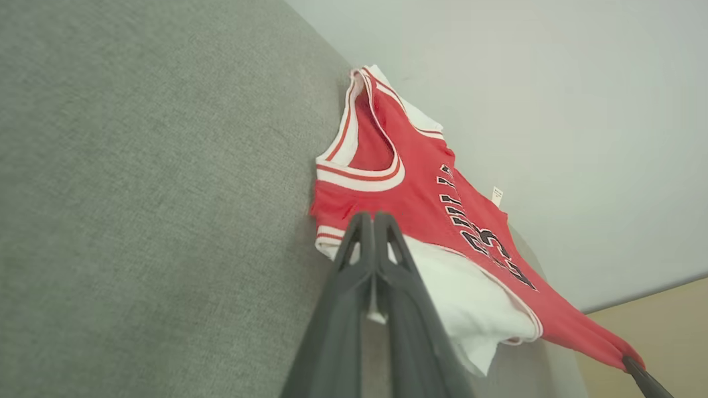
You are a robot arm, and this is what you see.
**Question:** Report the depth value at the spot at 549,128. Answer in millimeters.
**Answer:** 718

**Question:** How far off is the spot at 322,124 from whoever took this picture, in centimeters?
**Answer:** 29.3

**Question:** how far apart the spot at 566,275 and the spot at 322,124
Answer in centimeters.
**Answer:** 118.3

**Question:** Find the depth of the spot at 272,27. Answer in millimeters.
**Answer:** 326

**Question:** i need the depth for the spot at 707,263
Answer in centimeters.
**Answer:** 105.2

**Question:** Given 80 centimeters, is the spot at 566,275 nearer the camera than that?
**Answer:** no

